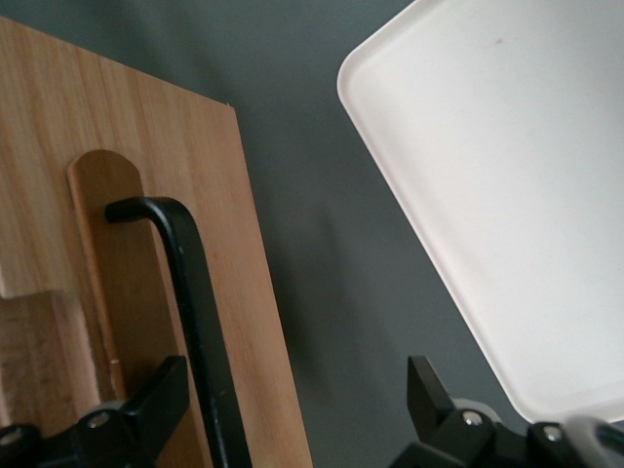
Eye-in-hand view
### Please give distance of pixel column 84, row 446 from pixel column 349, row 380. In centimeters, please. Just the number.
34.3

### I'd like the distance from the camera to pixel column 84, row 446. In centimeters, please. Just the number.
8.5

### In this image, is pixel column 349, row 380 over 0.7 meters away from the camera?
No

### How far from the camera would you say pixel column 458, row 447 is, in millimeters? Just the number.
83

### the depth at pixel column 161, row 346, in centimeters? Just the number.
14.8

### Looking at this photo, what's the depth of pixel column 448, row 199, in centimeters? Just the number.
33.9

